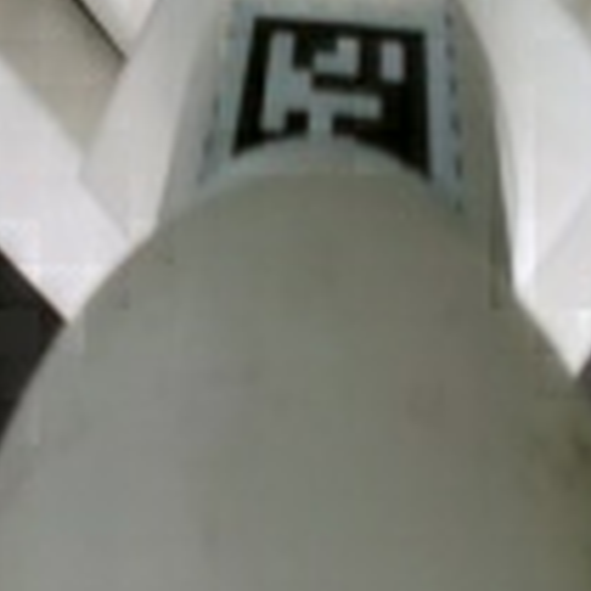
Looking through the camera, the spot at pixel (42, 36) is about 6.5 inches away.
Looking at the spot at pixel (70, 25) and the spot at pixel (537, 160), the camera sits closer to the spot at pixel (537, 160).
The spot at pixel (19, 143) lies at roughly 6.2 inches from the camera.
